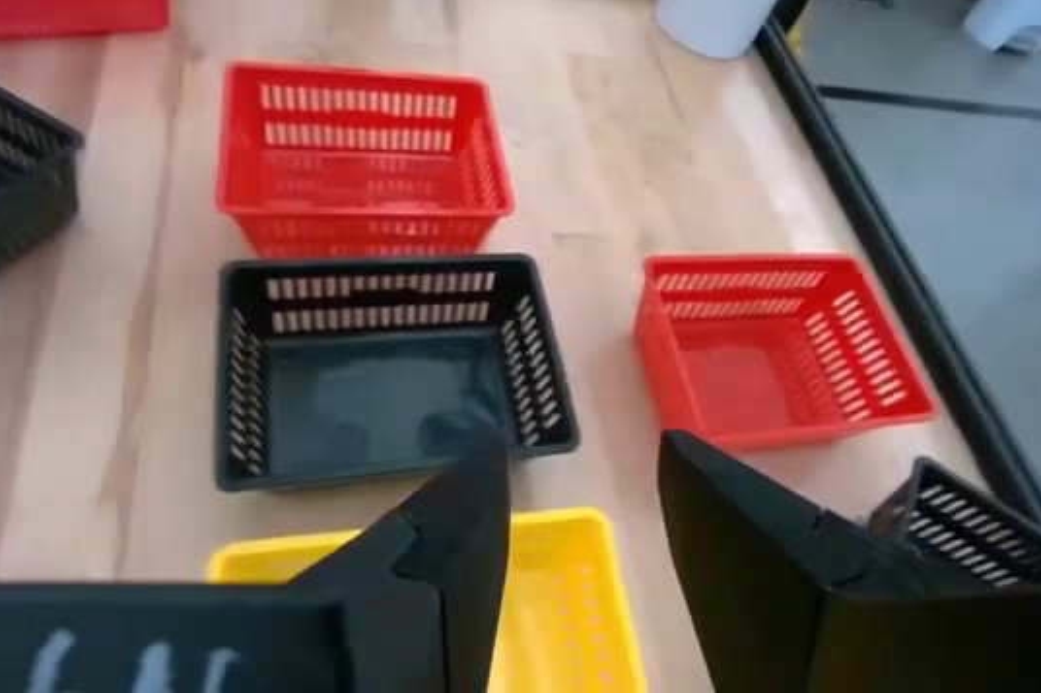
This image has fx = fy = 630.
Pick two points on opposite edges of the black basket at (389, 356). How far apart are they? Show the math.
Real span ≈ 15.2 cm
Edges: (219, 377), (561, 368)
Span in pixels = √((561 − 219)² + (377 − 368)²) = 342 px
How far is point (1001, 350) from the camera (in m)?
1.718
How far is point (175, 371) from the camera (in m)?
0.313
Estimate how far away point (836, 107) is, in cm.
213.9
